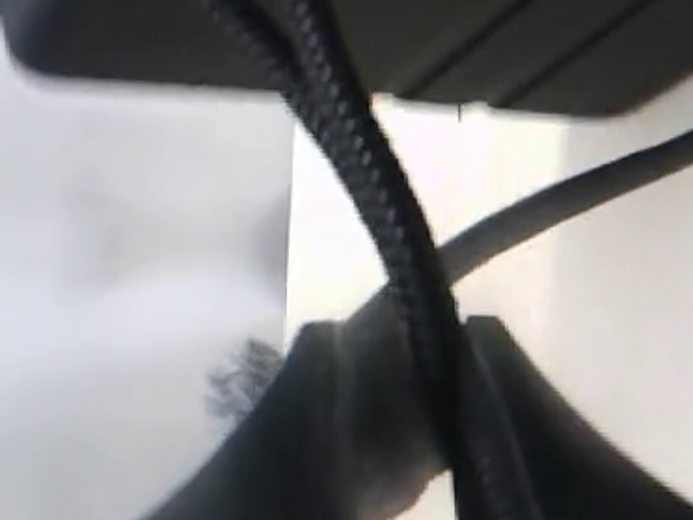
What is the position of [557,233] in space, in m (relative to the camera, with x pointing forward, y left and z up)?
(0.349, -0.081, 0.010)

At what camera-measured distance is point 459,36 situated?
22.5cm

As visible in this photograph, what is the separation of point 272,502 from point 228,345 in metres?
0.44

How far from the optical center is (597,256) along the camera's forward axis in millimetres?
332

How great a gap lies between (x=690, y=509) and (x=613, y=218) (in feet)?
0.87

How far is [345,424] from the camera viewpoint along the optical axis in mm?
93

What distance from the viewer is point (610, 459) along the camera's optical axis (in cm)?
8.1

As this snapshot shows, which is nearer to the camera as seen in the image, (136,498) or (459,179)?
(459,179)

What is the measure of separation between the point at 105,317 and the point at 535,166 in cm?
23.2

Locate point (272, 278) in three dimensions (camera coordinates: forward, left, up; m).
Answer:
(0.525, 0.041, -0.010)

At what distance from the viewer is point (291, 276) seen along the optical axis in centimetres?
51.3

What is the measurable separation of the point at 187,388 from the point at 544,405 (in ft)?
1.38

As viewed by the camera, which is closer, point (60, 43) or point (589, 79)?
point (60, 43)

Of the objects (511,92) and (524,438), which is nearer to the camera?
(524,438)

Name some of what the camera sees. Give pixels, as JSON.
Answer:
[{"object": "cord", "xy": [367, 181]}]

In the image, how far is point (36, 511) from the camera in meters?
0.45

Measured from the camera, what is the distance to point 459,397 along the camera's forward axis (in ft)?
0.34

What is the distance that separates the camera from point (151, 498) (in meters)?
0.49
